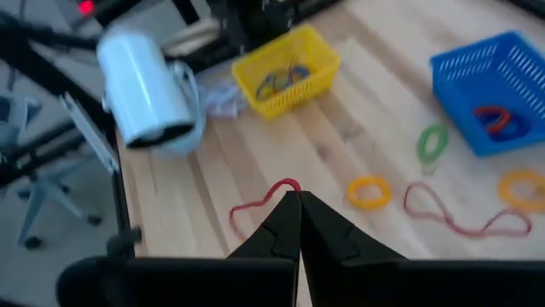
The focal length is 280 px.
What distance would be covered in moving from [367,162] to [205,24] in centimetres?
49.8

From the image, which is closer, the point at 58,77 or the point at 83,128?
the point at 58,77

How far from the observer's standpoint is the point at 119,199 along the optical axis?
1.567 ft

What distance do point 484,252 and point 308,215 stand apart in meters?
0.33

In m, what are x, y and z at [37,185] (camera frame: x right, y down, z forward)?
(-1.277, 0.169, 1.493)

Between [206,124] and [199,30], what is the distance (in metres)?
0.27

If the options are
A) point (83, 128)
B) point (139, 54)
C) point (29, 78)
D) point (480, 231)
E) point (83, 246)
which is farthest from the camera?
point (83, 246)

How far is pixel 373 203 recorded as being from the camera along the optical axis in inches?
14.22

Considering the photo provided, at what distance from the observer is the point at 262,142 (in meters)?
0.46

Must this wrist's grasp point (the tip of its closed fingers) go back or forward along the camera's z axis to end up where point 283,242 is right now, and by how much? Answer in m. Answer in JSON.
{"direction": "back", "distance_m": 0.044}

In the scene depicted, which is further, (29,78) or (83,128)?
(83,128)

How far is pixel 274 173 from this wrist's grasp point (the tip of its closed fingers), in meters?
0.31

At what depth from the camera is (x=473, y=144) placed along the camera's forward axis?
350 millimetres

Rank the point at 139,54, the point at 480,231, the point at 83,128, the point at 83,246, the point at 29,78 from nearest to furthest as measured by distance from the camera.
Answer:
the point at 480,231, the point at 139,54, the point at 29,78, the point at 83,128, the point at 83,246

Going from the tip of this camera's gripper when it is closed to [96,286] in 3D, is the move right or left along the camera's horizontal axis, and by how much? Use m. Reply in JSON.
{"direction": "left", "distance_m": 0.033}

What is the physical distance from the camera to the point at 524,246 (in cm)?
30.2

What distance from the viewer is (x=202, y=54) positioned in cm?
56.6

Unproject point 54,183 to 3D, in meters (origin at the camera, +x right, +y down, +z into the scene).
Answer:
(-1.219, 0.163, 1.530)

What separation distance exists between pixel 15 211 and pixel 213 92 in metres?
1.91

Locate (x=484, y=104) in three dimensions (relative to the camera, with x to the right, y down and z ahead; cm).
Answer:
(29.7, -7.0, 38.4)

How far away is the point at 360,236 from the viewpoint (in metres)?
0.07

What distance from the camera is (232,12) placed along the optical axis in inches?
22.43

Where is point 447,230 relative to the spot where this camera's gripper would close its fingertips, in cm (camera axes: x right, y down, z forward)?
(19.9, 7.2, 21.9)

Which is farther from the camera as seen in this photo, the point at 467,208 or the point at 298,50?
the point at 298,50

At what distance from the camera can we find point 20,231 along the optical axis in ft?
4.84

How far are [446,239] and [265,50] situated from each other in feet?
1.26

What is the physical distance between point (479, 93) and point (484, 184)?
0.14 metres
